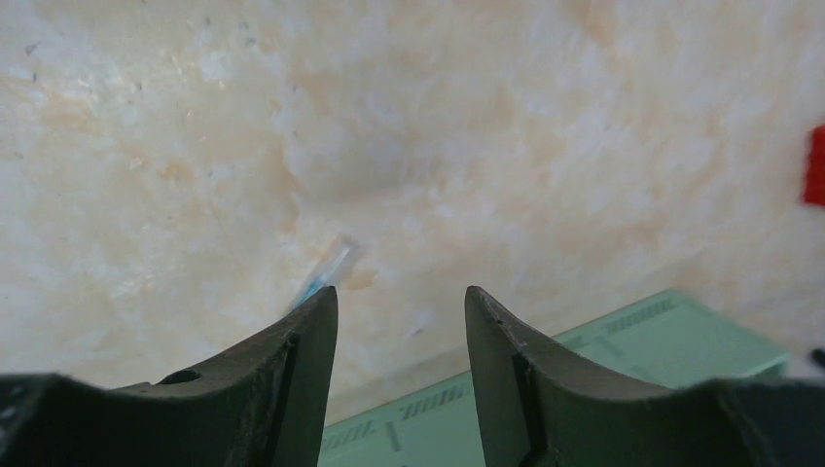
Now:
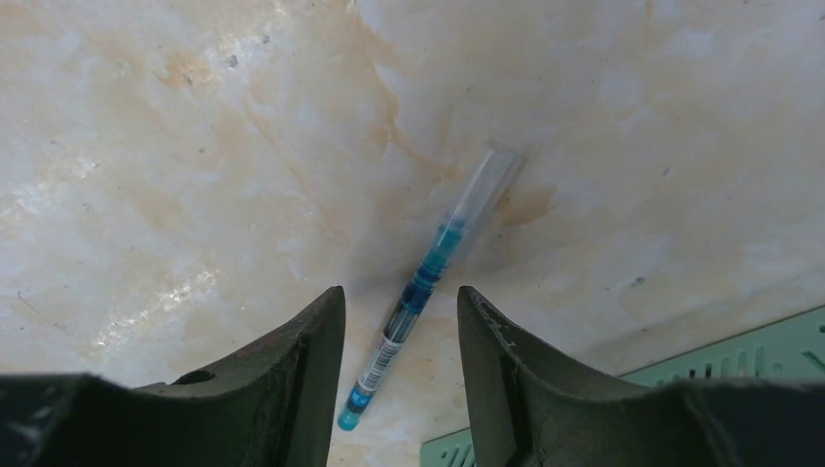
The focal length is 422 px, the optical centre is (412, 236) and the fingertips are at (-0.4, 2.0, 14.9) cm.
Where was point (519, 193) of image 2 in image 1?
[356, 271]
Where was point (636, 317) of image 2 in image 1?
[416, 355]
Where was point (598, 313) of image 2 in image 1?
[395, 351]
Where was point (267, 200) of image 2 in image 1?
[203, 254]
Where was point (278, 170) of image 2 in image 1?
[217, 237]
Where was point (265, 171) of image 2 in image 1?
[207, 236]
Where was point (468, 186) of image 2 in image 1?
[332, 264]
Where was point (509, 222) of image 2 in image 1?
[350, 287]
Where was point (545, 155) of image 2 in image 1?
[373, 253]
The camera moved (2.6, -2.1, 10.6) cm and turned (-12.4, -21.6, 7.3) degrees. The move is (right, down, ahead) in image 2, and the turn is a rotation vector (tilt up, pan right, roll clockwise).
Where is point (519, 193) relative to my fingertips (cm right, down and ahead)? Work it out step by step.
Same point in image 1: (356, 271)
Lens distortion: small
Without the rotation = (356, 271) rotated by (12.4, 21.6, -7.3) degrees = (517, 175)
Shift in y = 175 - 193 = -18 px
Pixels from centre = 175 - 236 = -61 px
Depth = (focal length * move down - pixels from centre * move ahead) / shift = (422 * (-2.1) - (-61) * 10.6) / (-18) = (-886.2 - (-646.6)) / (-18) = -239.6 / (-18) = 13.3 cm
Right of the camera = (x - centre x) * depth / focal length = (519 - 412) * 13.3 / 422 = 3.4 cm
Down from the camera = (y - centre y) * depth / focal length = (193 - 236) * 13.3 / 422 = -1.4 cm
From the fingertips = (right, down, depth) - fingertips = (3.4, -1.4, 13.3) - (-0.4, 2.0, 14.9) = (3.8, -3.4, -1.6) cm
Would the fingertips close on that exact spot? no
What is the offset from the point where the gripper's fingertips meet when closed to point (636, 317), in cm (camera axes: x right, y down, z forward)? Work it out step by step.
Same point in image 1: (416, 355)
Lens distortion: small
Without the rotation = (416, 355) rotated by (12.4, 21.6, -7.3) degrees = (591, 254)
Shift in y = 254 - 317 = -63 px
Pixels from centre = 254 - 236 = 18 px
Depth = (focal length * move down - pixels from centre * move ahead) / shift = (422 * (-2.1) - 18 * 10.6) / (-63) = (-886.2 - 190.8) / (-63) = -1077 / (-63) = 17.1 cm
Right of the camera = (x - centre x) * depth / focal length = (636 - 412) * 17.1 / 422 = 9.1 cm
Down from the camera = (y - centre y) * depth / focal length = (317 - 236) * 17.1 / 422 = 3.3 cm
From the fingertips = (right, down, depth) - fingertips = (9.1, 3.3, 17.1) - (-0.4, 2.0, 14.9) = (9.5, 1.3, 2.2) cm
Would the fingertips close on that exact spot? no
